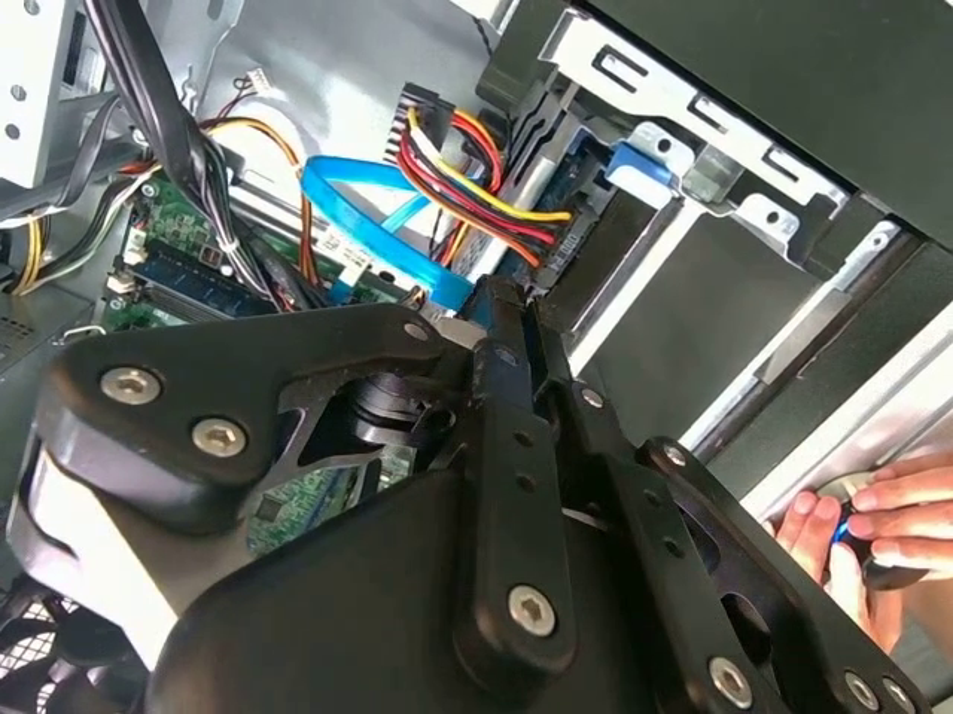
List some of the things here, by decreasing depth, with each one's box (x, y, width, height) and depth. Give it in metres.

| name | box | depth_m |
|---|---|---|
| black computer fan | [0, 577, 147, 137] | 0.307 |
| black cable bundle | [37, 178, 97, 102] | 0.287 |
| blue flat cable | [381, 195, 49, 37] | 0.252 |
| black cable bundle | [55, 97, 64, 111] | 0.213 |
| black cable bundle | [85, 0, 229, 309] | 0.207 |
| blue flat cable | [302, 156, 170, 153] | 0.169 |

